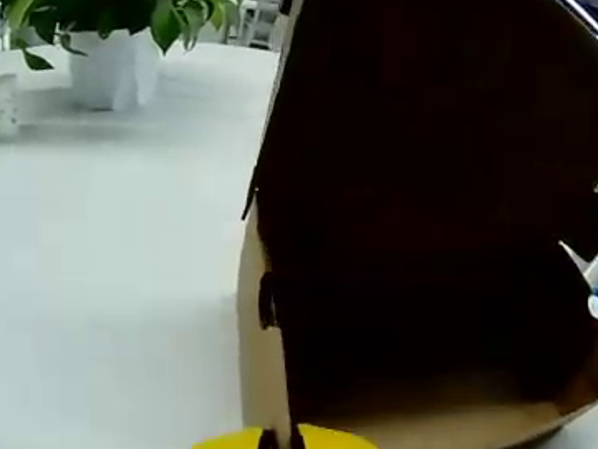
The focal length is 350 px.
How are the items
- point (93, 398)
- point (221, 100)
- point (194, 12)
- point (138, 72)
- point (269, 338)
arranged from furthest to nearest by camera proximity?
point (221, 100) > point (138, 72) > point (194, 12) > point (93, 398) > point (269, 338)

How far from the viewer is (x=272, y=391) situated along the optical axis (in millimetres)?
115

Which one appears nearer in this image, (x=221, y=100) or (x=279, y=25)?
(x=221, y=100)

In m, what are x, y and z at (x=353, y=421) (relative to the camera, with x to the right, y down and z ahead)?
(0.034, 0.116, 0.183)

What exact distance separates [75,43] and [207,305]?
1.267 feet

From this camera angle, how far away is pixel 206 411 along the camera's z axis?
0.582 feet

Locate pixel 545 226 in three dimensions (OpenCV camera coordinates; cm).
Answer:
(20.5, -0.6, 23.9)

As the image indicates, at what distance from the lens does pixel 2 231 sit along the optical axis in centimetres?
23.5

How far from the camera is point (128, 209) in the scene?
0.294 m

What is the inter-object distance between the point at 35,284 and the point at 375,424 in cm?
26.1

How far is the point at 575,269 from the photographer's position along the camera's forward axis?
0.246m

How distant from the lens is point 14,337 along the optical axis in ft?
0.561

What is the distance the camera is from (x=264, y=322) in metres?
0.140

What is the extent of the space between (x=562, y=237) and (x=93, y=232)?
41.2 centimetres

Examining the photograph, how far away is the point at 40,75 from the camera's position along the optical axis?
55.7 centimetres

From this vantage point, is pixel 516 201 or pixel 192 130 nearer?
pixel 516 201

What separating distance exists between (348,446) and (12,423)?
0.648 ft

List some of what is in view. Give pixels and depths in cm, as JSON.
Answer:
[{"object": "shoe box", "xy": [403, 376], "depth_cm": 21.4}]
